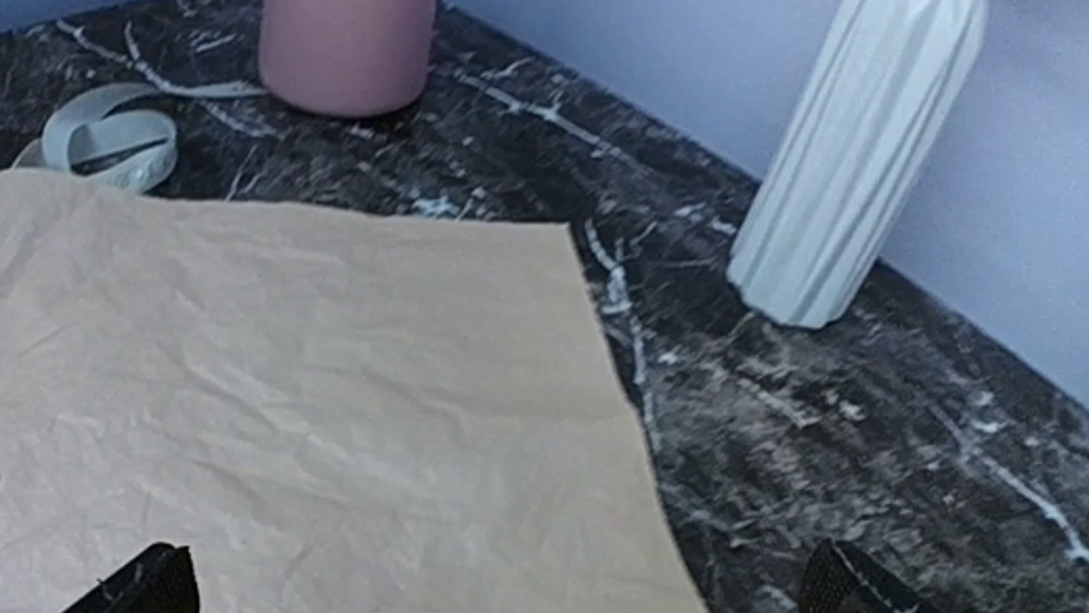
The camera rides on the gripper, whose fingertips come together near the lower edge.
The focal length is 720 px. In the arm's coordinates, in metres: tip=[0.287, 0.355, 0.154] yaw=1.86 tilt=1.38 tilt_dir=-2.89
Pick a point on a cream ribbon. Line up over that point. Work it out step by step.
Cream ribbon: at (84, 133)
Where the gripper would land: below the picture
Error right in the picture ≈ -0.227 m
Error up in the picture ≈ 0.298 m
Picture right, in the arm's axes = (cos(yaw), sin(yaw)) = (cos(1.86), sin(1.86)) = (-0.285, 0.958)
Picture up, in the arm's axes = (-sin(yaw), cos(yaw)) = (-0.958, -0.285)
Move = error right * picture right + error up * picture up = -0.227 * (-0.285, 0.958) + 0.298 * (-0.958, -0.285) = (-0.221, -0.302) m
Goal = tip + move = (0.287, 0.355) + (-0.221, -0.302) = (0.066, 0.053) m
Distance to move = sqrt((-0.221)^2 + (-0.302)^2) = 0.374 m
Lined up before moving (within 0.02 m)? 0.374 >= 0.02, so no
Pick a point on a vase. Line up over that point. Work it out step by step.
Vase: at (905, 38)
Where the gripper would land: below the picture
Error right in the picture ≈ 0.187 m
Error up in the picture ≈ 0.244 m
Picture right, in the arm's axes = (cos(yaw), sin(yaw)) = (cos(1.86), sin(1.86)) = (-0.285, 0.958)
Picture up, in the arm's axes = (-sin(yaw), cos(yaw)) = (-0.958, -0.285)
Move = error right * picture right + error up * picture up = 0.187 * (-0.285, 0.958) + 0.244 * (-0.958, -0.285) = (-0.287, 0.110) m
Goal = tip + move = (0.287, 0.355) + (-0.287, 0.110) = (0.000, 0.465) m
Distance to move = sqrt((-0.287)^2 + 0.110^2) = 0.307 m
Lined up before moving (within 0.02 m)? 0.307 >= 0.02, so no
